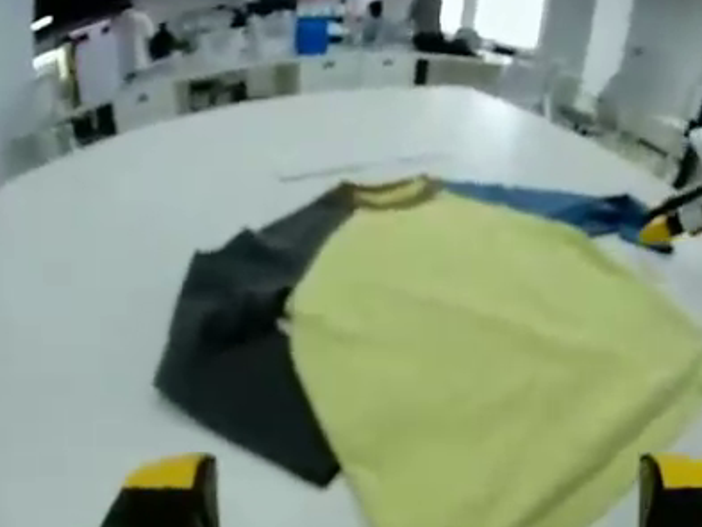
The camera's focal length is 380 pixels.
nearer the camera, point x=436, y=343 or point x=577, y=174 ... point x=436, y=343
more distant: point x=445, y=56 or point x=658, y=326 ... point x=445, y=56
closer one (point x=181, y=295, point x=152, y=367) ... point x=152, y=367
point x=436, y=343–point x=181, y=295 distance ... 22.2 cm
depth to point x=388, y=393 ... 23.8 cm
point x=152, y=367–point x=577, y=174 distance ... 67.7 cm
